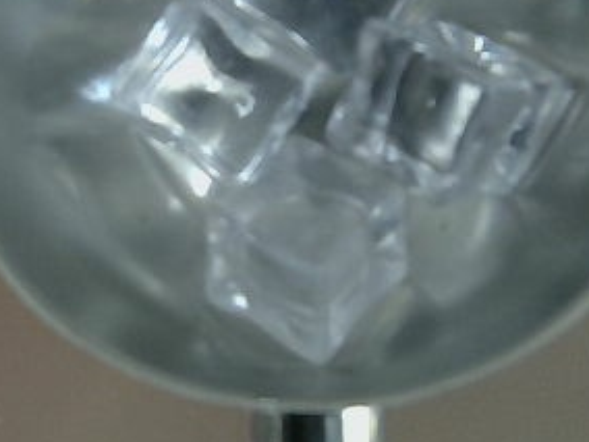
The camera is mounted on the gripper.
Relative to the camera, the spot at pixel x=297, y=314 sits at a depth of 6.4 inches.
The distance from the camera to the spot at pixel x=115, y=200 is 7.4 inches.
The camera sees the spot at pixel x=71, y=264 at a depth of 7.6 inches.
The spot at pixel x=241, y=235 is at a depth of 6.7 inches.
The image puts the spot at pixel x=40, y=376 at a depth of 13.3 inches.
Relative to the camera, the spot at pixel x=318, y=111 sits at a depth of 6.9 inches.
